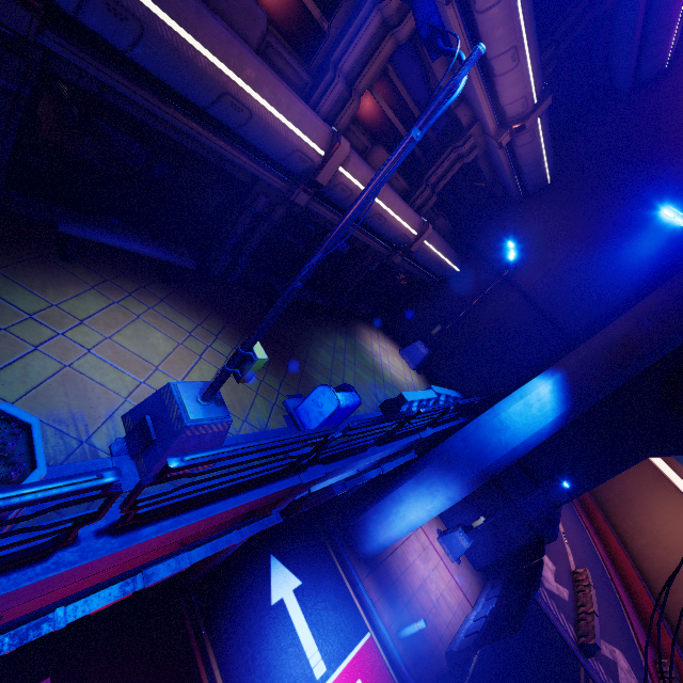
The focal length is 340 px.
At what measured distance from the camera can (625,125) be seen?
1243cm

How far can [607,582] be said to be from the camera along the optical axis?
25.2 m

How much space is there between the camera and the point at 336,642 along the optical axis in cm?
918

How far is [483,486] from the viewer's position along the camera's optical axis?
15250mm

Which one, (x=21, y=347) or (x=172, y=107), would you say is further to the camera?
(x=172, y=107)

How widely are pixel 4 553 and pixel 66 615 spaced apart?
762 millimetres

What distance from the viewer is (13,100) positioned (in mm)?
5016

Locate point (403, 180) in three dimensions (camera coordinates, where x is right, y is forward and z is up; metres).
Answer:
(1.96, 10.71, 5.04)

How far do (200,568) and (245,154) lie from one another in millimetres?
8552

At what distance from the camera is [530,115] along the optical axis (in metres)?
9.80

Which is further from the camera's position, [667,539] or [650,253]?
[667,539]

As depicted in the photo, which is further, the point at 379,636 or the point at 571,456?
the point at 571,456

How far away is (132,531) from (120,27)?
6.17m

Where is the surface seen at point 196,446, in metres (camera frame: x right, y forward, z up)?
(-1.95, 4.61, -1.42)

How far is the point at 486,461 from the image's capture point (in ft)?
31.9

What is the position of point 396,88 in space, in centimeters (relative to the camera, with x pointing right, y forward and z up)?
(136, 846, 628)

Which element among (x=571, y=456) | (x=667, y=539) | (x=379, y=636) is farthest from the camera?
(x=667, y=539)

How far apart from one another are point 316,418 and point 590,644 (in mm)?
20351

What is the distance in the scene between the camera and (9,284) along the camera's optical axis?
5.12 metres

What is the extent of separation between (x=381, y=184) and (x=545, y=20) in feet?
34.4

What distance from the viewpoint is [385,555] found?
40.3 feet

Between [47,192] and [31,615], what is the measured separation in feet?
22.0

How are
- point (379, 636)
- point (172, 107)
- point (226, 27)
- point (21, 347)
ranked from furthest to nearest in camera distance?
point (379, 636) > point (172, 107) > point (226, 27) > point (21, 347)
